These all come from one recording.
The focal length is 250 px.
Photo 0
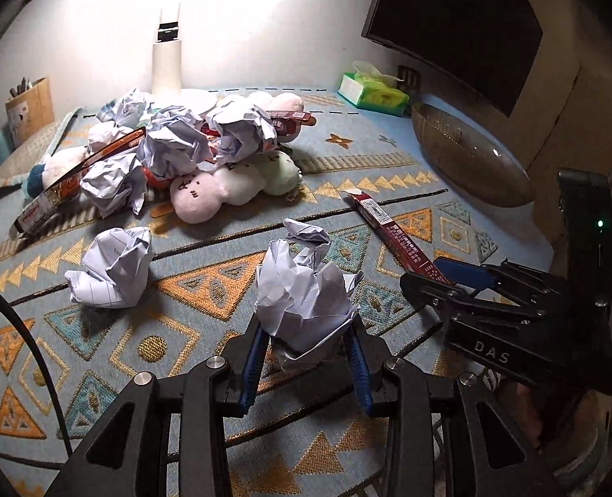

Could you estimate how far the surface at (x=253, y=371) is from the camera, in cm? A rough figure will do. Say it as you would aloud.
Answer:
eight centimetres
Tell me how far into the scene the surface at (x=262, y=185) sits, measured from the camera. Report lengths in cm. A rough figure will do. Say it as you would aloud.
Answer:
twenty centimetres
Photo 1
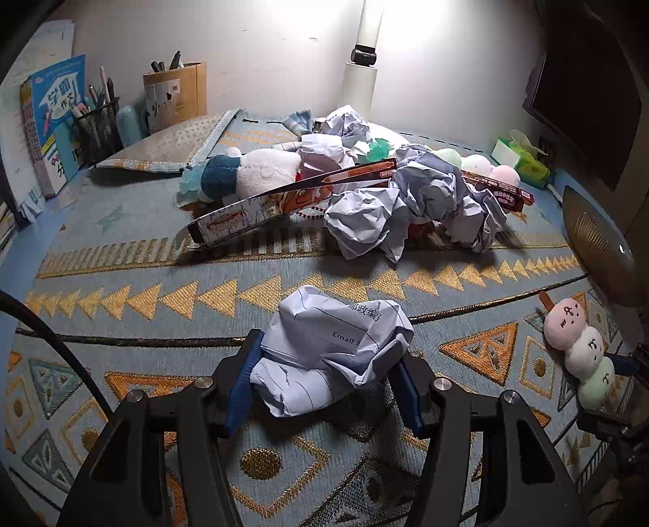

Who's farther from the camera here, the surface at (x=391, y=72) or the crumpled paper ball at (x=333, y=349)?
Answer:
the surface at (x=391, y=72)
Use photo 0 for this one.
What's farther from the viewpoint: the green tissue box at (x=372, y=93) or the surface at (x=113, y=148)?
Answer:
the green tissue box at (x=372, y=93)
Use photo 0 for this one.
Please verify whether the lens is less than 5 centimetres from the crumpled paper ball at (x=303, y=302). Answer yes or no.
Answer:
no
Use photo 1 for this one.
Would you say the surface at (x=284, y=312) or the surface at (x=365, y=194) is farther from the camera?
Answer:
the surface at (x=365, y=194)
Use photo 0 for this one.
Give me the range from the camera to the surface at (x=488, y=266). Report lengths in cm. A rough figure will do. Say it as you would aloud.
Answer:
seventeen centimetres
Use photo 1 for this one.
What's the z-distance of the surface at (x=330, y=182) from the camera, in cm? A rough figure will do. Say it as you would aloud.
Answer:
seventeen centimetres
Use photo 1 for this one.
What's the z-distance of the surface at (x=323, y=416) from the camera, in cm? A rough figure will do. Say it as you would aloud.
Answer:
eleven centimetres
